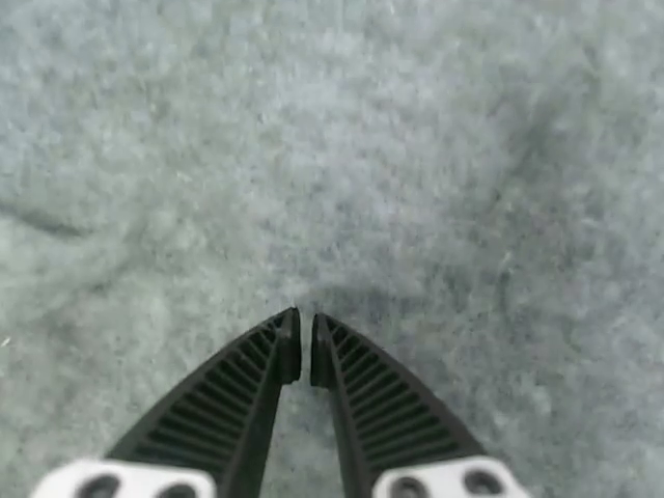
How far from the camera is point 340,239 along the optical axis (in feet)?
0.466

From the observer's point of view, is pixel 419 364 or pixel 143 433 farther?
pixel 419 364

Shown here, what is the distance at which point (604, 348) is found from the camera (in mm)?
142

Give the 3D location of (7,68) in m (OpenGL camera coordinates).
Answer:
(-0.102, 0.055, -0.142)

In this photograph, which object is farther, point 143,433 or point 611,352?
point 611,352

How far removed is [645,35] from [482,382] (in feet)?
0.413

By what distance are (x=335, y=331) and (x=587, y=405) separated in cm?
8.2

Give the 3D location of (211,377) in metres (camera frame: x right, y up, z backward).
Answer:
(-0.028, -0.028, -0.102)

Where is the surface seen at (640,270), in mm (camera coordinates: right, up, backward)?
(93, -6, -145)

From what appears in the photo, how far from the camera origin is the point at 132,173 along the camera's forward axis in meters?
0.141

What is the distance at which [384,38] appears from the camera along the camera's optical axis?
151 millimetres

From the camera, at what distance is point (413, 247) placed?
0.143 metres

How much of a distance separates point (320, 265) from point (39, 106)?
9.7cm

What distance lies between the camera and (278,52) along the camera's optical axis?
5.82 inches

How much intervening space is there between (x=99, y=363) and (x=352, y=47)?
0.122 metres

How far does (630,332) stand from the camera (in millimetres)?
142

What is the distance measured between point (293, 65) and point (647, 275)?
0.420 feet

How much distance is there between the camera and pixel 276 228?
0.464 ft

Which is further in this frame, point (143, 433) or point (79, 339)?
point (79, 339)

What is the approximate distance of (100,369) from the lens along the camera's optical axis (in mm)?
134
